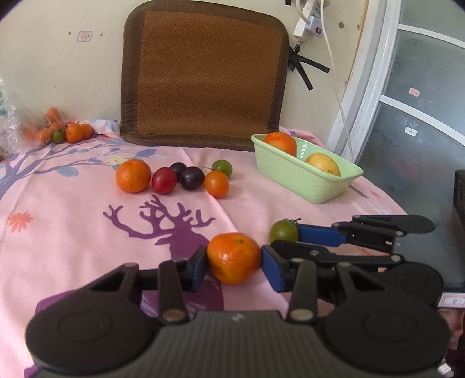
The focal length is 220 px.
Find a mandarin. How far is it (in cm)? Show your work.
Pixel: (233, 257)
Opposite edges: (207, 258), (260, 258)
Span in the image = 260 - 207 = 53 px
True span ~ 3.5 cm
Depth = focal length * true span / span in the image = 220 * 3.5 / 53 = 14.5 cm
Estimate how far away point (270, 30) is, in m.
0.40
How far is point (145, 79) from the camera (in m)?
0.37
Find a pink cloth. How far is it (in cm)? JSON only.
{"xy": [72, 209], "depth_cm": 16.9}
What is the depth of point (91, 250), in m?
0.14
